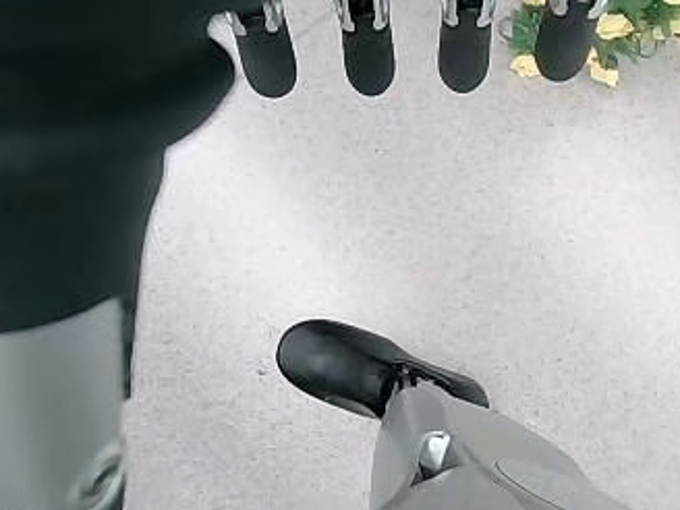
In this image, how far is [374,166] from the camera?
60.7 cm

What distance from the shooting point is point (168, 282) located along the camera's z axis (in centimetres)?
61.0

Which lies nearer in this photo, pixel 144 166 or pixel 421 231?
pixel 144 166

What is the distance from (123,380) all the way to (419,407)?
30.7 centimetres

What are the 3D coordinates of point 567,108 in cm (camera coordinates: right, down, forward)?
(21.2, -13.7, 59.5)

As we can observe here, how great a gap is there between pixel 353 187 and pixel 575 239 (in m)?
0.207

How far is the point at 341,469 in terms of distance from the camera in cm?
57.1

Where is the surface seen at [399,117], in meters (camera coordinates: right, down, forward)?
(0.056, -0.131, 0.611)

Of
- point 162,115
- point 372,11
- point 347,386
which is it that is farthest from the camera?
point 347,386

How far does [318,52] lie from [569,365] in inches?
14.63

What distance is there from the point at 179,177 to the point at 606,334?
1.358ft

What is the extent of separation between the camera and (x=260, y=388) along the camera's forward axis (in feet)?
1.930

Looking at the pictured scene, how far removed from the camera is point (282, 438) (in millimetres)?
580

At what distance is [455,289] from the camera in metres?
0.583

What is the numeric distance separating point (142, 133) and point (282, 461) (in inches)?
21.69

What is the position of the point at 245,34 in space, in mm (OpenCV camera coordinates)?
(-22, -53, 157)

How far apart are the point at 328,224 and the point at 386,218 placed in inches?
2.12

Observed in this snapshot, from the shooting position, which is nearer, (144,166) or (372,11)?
(144,166)

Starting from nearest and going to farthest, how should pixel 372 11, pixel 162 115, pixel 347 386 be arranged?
pixel 162 115
pixel 372 11
pixel 347 386

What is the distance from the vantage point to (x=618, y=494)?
54.5 cm

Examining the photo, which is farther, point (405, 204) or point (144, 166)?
point (405, 204)

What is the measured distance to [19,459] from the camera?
3.08 inches

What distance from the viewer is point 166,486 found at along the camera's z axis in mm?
583
